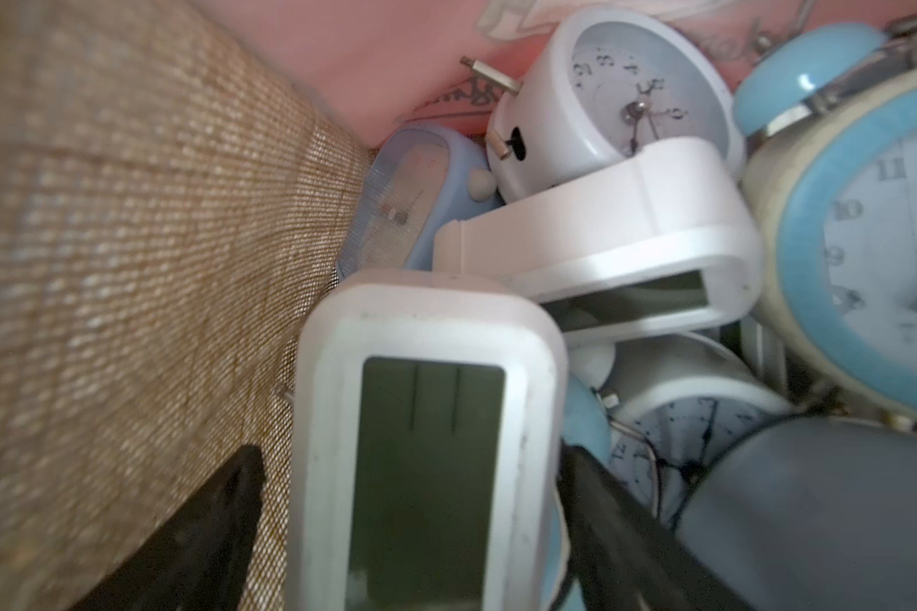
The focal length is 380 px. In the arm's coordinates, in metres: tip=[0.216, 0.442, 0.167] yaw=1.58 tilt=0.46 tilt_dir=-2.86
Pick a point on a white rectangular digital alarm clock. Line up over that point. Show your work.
White rectangular digital alarm clock: at (432, 429)
Where the gripper would land: (412, 472)
Error right in the image ≈ 0.006 m
Error up in the image ≈ 0.019 m
Image right, in the arm's axes = (cos(yaw), sin(yaw)) = (cos(1.58), sin(1.58)) = (-0.009, 1.000)
Image up, in the arm's axes = (-sin(yaw), cos(yaw)) = (-1.000, -0.009)
Move = error right × image right + error up × image up = 0.006 × (-0.009, 1.000) + 0.019 × (-1.000, -0.009) = (-0.019, 0.006) m
Target = tip + move = (0.216, 0.442) + (-0.019, 0.006) = (0.197, 0.448) m
Distance to move = √((-0.019)² + 0.006²) = 0.01992 m
Lined up already (within 0.02 m)? 0.01992 < 0.02, so yes
